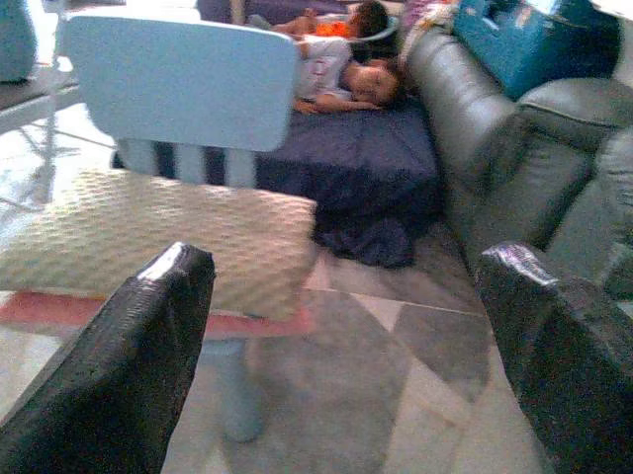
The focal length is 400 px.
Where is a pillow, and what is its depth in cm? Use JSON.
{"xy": [117, 217], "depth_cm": 58.1}
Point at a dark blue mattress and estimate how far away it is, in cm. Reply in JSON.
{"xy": [363, 163], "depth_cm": 106.9}
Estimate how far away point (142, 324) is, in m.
0.065
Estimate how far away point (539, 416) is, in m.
0.077
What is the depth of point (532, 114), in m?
0.774
